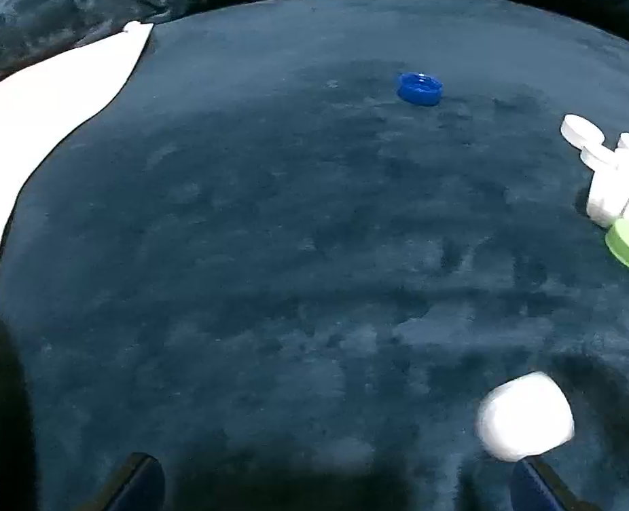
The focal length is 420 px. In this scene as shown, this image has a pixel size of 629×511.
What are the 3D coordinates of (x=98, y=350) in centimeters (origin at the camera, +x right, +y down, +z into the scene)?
(-9.5, 3.7, 16.2)

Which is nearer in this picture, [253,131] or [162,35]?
[253,131]

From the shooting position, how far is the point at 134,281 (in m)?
0.180

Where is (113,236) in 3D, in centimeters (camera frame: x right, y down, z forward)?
(-10.3, -1.4, 19.7)

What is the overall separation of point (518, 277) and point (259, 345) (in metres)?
0.116

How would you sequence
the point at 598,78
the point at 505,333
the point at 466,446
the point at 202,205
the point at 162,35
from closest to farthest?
the point at 466,446
the point at 505,333
the point at 202,205
the point at 598,78
the point at 162,35

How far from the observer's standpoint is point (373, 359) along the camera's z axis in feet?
0.510

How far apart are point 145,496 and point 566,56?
47.4 centimetres

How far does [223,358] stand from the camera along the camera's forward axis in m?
0.158

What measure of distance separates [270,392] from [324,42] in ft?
0.981

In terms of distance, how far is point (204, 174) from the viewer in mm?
220

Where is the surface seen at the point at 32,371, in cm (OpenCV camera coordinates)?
(-13.3, 4.6, 15.7)

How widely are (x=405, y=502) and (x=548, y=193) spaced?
0.177m

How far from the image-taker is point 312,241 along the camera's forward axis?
18.7cm

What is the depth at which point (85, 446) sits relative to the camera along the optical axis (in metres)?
0.138

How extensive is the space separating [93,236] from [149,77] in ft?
0.610

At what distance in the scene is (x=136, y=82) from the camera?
0.313 metres

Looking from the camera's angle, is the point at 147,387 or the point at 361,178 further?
the point at 361,178

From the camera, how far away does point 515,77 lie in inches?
11.74

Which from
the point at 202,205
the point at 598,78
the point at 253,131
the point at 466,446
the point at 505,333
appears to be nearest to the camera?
the point at 466,446

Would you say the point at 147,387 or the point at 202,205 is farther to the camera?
the point at 202,205

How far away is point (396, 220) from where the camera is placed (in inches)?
7.57

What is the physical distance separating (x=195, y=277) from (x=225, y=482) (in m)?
0.088
